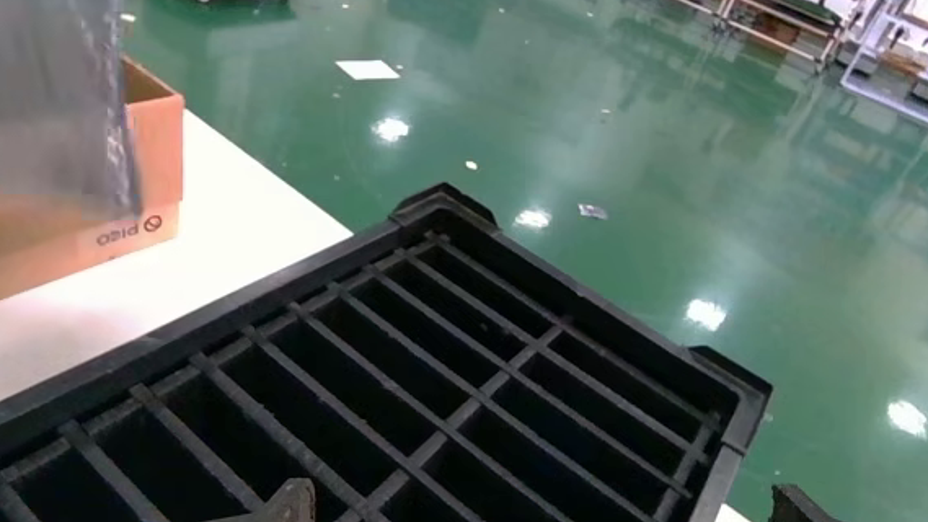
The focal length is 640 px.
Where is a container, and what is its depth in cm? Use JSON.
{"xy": [468, 369], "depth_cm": 48.2}
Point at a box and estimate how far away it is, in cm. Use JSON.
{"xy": [149, 147], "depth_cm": 58.1}
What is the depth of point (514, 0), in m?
4.576
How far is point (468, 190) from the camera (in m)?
2.305
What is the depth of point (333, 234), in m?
0.749
